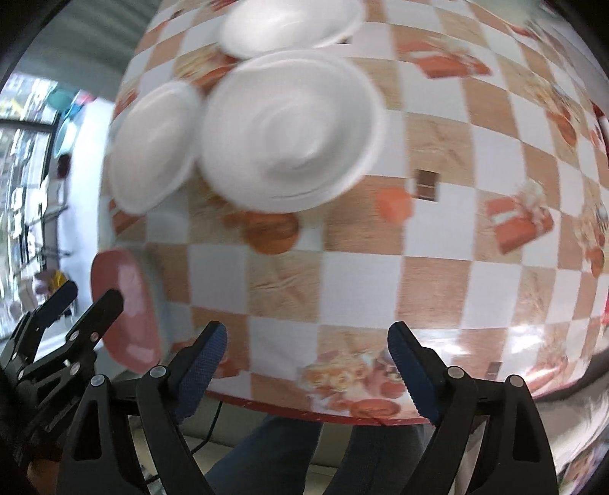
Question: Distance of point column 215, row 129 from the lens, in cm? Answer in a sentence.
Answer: In this image, the depth of point column 215, row 129 is roughly 16.8 cm.

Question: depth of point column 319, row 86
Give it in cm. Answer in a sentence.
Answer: The z-distance from the camera to point column 319, row 86 is 16.2 cm.

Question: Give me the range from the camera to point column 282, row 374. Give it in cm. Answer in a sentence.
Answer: The camera sees point column 282, row 374 at a depth of 23.2 cm.

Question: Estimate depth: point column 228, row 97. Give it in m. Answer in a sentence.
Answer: The distance between the lens and point column 228, row 97 is 0.160 m.

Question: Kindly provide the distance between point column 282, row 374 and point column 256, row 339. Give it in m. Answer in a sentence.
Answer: Point column 282, row 374 and point column 256, row 339 are 0.048 m apart.

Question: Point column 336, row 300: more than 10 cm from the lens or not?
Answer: Yes.

